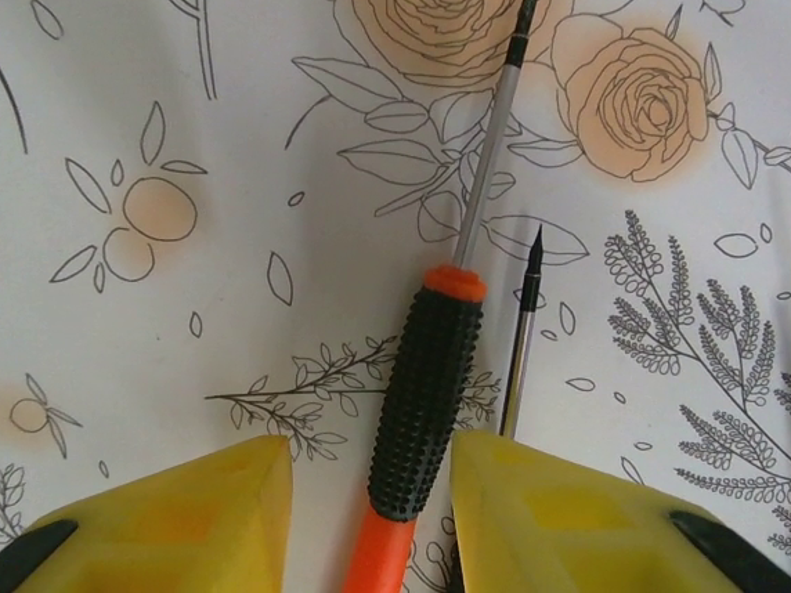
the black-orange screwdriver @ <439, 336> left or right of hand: Right.
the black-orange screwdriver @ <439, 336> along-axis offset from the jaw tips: 0.3 in.
